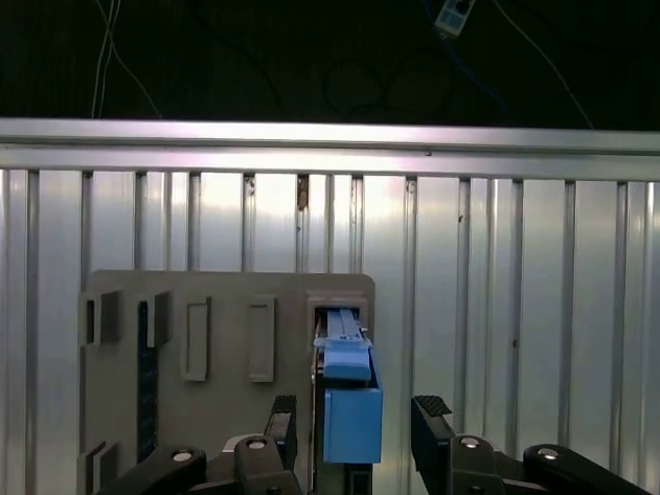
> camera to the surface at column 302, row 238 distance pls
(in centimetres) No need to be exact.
Around 31 centimetres.
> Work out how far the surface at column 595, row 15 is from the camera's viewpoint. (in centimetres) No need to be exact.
Around 115 centimetres.
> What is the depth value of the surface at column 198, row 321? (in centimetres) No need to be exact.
Around 29 centimetres.
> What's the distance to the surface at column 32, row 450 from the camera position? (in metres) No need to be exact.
Around 0.30 metres.
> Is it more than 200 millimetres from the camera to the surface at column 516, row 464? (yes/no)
No.
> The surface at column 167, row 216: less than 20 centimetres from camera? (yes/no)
No.
